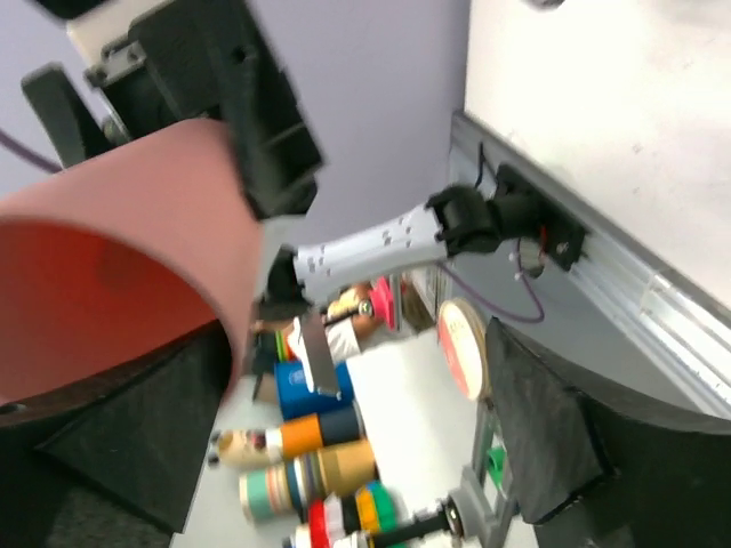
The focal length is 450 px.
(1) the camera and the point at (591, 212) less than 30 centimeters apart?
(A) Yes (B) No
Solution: B
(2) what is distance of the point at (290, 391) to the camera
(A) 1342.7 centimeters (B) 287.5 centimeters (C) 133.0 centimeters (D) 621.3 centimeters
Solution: B
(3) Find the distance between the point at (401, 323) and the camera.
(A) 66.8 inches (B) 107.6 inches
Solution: A
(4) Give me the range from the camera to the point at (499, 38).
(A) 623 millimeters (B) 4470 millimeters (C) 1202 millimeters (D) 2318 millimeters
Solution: A
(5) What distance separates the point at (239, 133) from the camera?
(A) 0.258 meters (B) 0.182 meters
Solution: B
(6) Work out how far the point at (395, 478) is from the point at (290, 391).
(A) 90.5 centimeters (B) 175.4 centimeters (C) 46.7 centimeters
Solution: A
